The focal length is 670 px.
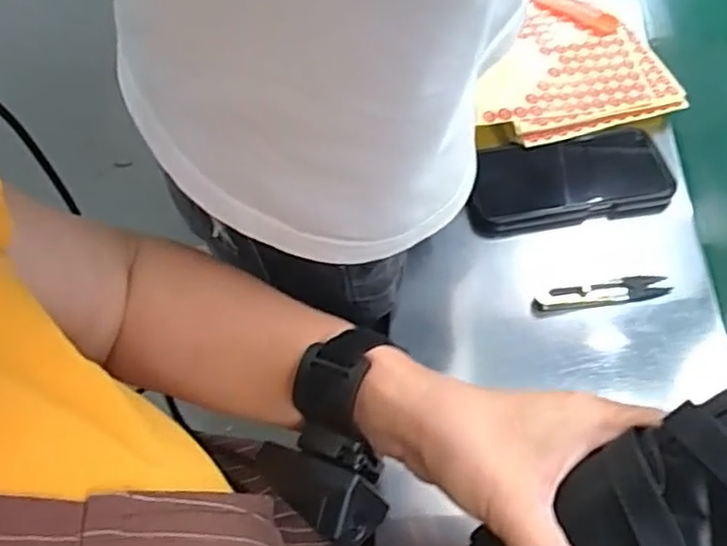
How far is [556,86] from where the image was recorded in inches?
22.84

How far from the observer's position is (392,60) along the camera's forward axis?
0.259 meters

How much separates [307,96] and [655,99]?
0.411m

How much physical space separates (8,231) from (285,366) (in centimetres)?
13.7

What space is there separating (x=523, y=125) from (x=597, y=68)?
0.313 ft

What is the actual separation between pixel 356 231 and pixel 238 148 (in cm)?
7.4

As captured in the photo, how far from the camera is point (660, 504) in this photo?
0.815 feet

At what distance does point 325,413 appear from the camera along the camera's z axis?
0.317m

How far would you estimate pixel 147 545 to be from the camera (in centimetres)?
22.4

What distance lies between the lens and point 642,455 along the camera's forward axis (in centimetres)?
26.0

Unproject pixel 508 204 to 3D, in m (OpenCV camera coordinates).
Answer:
(0.117, -0.055, 0.532)

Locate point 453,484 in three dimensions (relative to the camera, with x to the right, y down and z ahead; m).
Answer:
(0.038, 0.088, 0.276)

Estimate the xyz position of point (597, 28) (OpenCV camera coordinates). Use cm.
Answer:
(22.0, -23.0, 61.7)

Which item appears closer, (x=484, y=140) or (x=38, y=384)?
(x=38, y=384)

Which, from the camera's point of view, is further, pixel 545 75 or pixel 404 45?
pixel 545 75

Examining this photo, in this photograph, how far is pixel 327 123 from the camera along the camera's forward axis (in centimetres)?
29.3

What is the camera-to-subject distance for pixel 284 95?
0.977 feet

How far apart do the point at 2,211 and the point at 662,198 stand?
0.464 m

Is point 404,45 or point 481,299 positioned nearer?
point 404,45

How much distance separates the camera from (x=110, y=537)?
216mm

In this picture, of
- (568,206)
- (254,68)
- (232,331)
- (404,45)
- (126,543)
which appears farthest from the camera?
(568,206)

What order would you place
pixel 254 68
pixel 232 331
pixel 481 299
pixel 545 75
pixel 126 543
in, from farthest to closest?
pixel 481 299 > pixel 545 75 > pixel 232 331 > pixel 254 68 > pixel 126 543

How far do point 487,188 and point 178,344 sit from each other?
0.989ft
